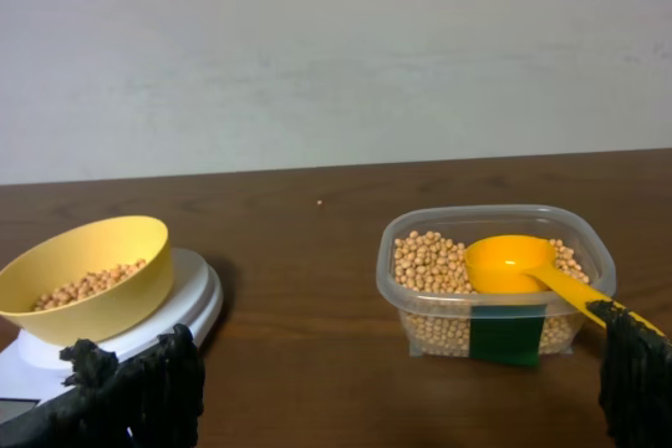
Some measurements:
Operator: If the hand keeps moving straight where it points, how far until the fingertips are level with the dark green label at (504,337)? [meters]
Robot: It's 0.138 m.
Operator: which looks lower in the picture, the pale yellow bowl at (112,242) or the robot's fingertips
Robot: The robot's fingertips are lower in the picture.
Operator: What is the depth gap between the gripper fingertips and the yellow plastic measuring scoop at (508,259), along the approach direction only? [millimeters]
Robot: Close to 196 mm.
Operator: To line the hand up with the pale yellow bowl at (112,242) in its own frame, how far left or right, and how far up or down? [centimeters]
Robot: It's 24.8 cm left and 9.2 cm down in the gripper's frame.
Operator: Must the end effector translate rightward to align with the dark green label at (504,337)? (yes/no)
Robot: Yes.
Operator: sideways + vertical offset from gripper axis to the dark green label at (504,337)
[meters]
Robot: The in-plane displacement from the gripper axis to the dark green label at (504,337) amounts to 0.073 m right and 0.108 m down.
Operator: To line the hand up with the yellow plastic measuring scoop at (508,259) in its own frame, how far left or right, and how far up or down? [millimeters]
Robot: You'd move 87 mm right and 82 mm down.
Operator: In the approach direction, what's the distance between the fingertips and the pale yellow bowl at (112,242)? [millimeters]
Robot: Close to 241 mm.
